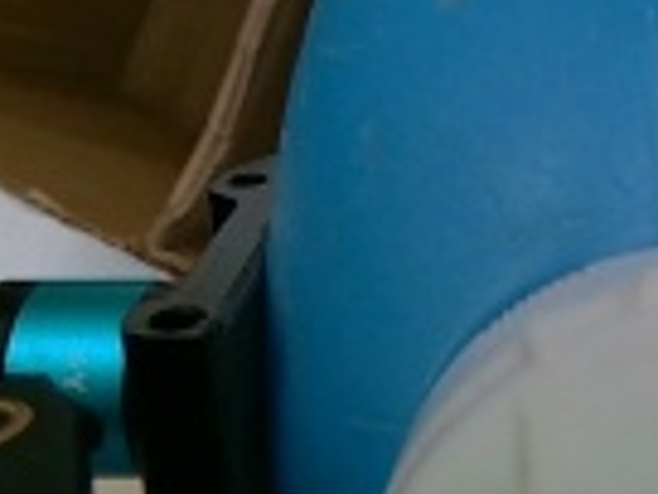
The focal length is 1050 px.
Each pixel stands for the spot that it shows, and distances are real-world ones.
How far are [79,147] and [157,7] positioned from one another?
125 mm

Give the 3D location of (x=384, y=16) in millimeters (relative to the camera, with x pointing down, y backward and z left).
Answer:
(-19, -88, -5)

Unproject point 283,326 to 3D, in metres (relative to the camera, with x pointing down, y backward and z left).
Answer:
(0.007, -0.089, 0.003)

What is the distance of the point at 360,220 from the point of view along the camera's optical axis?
0.083 metres

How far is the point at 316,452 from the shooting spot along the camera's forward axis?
0.085 m

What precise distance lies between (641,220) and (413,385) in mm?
21

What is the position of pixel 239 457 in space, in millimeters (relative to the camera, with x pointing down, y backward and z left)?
(17, -89, 7)

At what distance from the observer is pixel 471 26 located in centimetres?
8.2

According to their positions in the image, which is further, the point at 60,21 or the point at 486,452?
the point at 60,21

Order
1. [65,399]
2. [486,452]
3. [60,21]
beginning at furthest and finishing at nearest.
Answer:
[60,21]
[65,399]
[486,452]

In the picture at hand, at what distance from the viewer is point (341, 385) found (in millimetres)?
83

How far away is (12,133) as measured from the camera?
270 millimetres

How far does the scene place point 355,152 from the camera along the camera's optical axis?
85 millimetres

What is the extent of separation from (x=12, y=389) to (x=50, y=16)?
0.283 meters

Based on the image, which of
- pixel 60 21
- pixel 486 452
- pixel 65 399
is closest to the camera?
pixel 486 452

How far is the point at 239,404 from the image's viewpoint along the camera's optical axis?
88mm

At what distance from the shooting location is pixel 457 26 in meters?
0.083

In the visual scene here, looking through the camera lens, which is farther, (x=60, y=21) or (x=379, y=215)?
(x=60, y=21)

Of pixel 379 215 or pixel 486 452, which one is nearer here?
pixel 486 452

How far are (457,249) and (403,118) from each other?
0.012 metres

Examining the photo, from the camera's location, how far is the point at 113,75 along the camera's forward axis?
1.306ft

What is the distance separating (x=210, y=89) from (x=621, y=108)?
330mm
